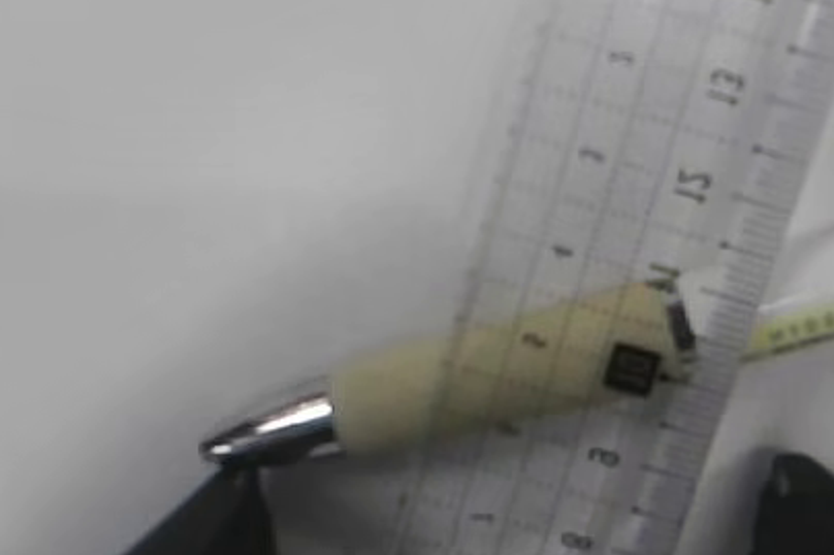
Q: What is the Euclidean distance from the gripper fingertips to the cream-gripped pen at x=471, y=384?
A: Estimated at 21 mm.
